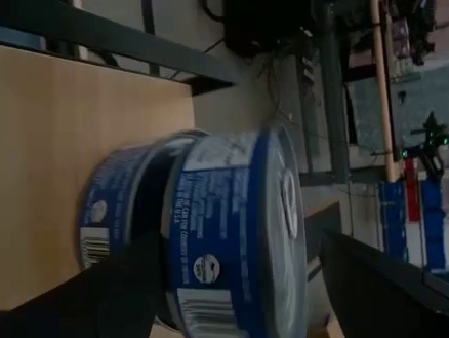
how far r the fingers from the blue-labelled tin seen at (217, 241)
1.3 centimetres
